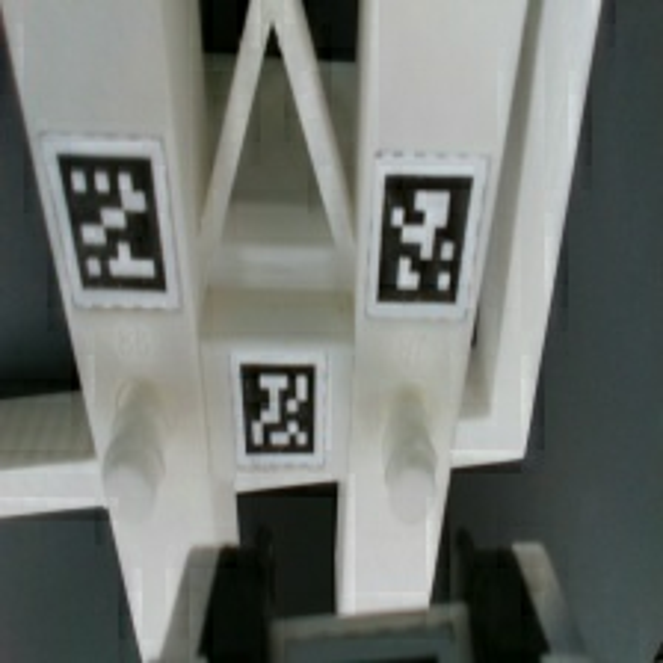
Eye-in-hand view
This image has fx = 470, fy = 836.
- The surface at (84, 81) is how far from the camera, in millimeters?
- 96 millimeters
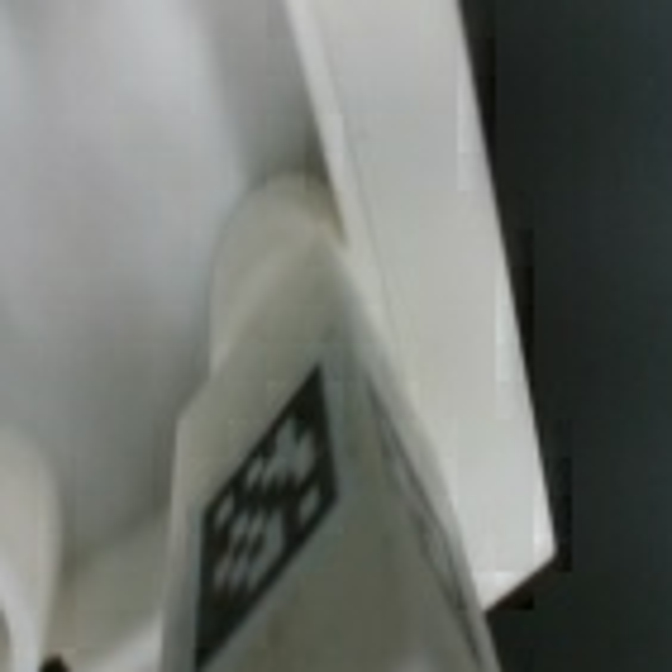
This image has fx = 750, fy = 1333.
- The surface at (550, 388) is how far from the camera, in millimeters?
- 173 millimeters
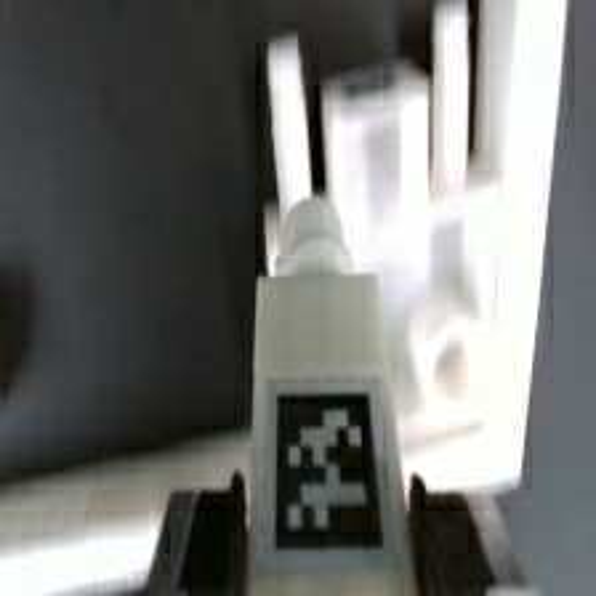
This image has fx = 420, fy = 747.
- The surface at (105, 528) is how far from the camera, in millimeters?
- 230 millimeters
